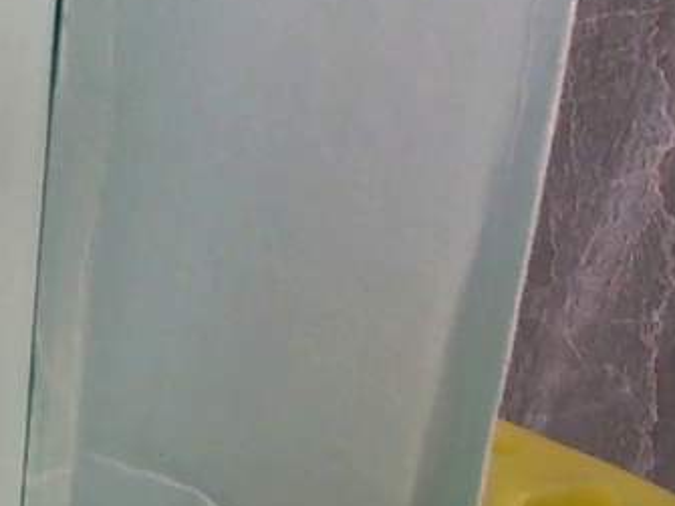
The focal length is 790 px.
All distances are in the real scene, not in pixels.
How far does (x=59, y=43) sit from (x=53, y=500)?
0.036 metres

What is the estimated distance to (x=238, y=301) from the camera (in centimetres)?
6.1

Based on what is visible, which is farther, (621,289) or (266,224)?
(621,289)

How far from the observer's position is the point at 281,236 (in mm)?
61

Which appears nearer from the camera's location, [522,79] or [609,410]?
[522,79]

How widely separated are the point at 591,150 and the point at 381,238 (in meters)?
0.118

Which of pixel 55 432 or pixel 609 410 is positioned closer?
pixel 55 432

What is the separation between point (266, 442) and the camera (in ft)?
0.211

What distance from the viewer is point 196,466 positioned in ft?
0.210

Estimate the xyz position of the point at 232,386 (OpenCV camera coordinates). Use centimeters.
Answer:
(-0.8, 1.0, 6.3)

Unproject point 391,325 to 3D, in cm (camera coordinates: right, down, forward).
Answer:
(0.4, 0.6, 6.4)

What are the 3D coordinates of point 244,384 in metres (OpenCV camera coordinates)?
(-0.007, 0.010, 0.063)

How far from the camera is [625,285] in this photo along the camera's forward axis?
6.92 inches

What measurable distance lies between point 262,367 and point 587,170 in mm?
123

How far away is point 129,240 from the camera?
0.059m

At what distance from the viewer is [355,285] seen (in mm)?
63

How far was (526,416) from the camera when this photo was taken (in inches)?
7.09

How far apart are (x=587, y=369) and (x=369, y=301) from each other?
127 mm

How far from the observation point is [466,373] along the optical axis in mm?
67
